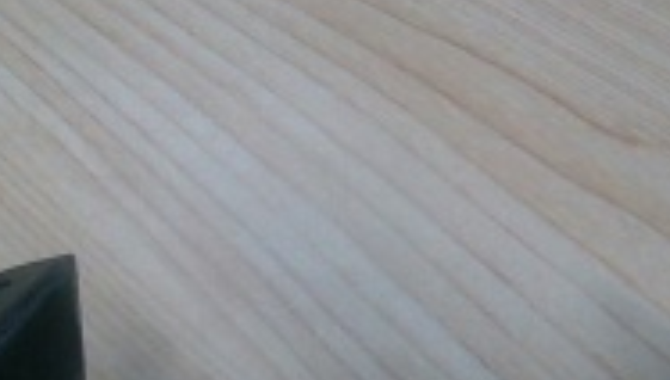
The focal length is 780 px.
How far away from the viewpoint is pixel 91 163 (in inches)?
5.63

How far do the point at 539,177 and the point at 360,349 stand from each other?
50mm

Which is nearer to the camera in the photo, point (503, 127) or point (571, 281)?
point (571, 281)

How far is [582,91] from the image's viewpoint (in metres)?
0.16

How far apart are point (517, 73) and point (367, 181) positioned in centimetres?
4.3

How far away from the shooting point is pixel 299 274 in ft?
0.43

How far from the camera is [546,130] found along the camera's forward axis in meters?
0.15

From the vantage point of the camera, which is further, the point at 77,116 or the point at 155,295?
the point at 77,116

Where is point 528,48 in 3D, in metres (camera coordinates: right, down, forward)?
(0.040, -0.029, 0.169)

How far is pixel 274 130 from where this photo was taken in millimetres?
150

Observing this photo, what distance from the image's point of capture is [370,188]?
0.469 ft

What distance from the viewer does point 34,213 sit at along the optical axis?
13.5 cm

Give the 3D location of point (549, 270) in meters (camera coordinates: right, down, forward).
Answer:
(0.036, 0.014, 0.133)

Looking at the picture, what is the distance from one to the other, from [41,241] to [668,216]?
11.1 cm

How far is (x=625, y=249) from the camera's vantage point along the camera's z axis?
0.449ft

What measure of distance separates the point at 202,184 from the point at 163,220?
0.034 ft

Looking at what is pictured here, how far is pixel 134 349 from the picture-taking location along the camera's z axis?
12.0 centimetres

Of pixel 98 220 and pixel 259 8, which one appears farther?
pixel 259 8

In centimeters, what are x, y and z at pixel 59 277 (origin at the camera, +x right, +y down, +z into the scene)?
(-3.0, 1.0, 8.3)

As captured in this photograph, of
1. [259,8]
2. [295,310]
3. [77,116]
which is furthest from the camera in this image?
[259,8]

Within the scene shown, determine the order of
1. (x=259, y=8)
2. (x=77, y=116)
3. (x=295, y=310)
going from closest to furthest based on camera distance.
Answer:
(x=295, y=310), (x=77, y=116), (x=259, y=8)

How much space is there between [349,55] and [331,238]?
0.153 ft

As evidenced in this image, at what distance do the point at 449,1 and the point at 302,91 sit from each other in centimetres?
4.3
